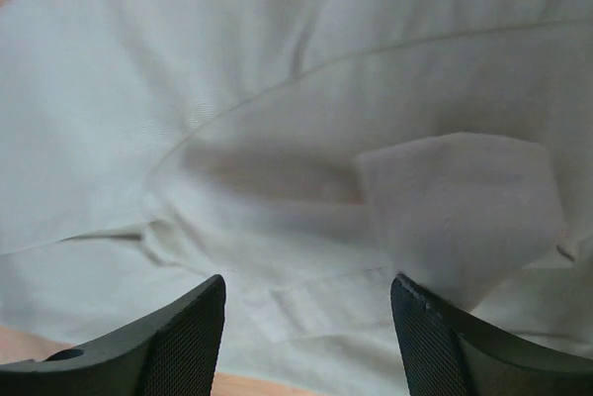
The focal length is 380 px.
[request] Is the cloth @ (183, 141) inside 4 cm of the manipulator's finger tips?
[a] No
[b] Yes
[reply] [a]
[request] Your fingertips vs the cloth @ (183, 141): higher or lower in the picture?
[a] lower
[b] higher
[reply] [a]
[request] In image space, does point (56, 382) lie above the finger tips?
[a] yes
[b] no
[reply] [b]
